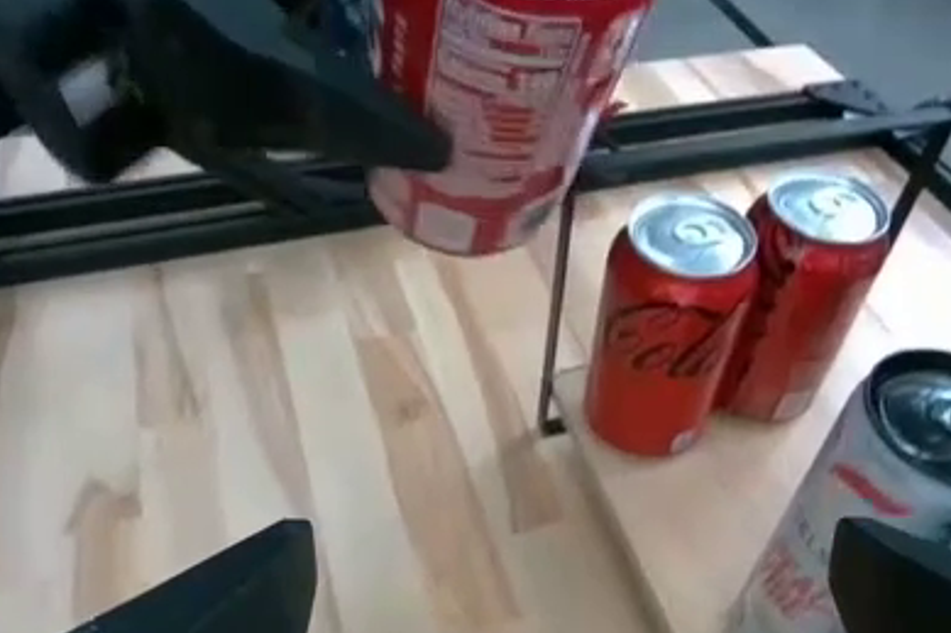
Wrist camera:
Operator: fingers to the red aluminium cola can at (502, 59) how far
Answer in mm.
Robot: about 118 mm
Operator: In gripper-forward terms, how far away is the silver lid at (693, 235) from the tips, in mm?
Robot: about 242 mm
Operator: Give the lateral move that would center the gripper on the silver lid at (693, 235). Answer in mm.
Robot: 64 mm to the right
